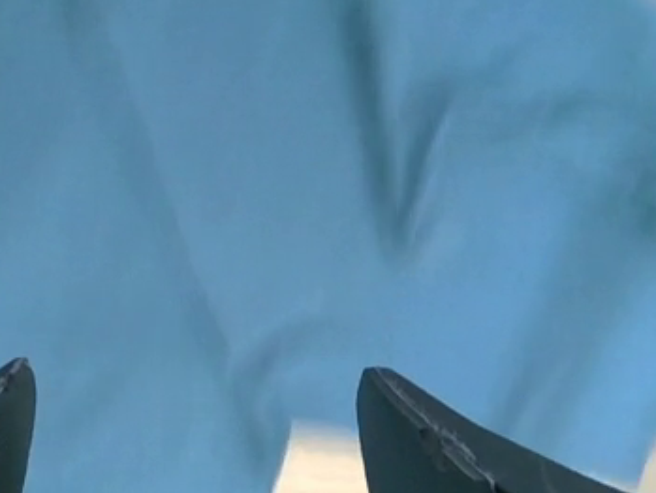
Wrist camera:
Looking at the image, how far left or right of the fingertips is the slate blue-grey t-shirt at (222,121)?
Answer: Right: 0.3 inches
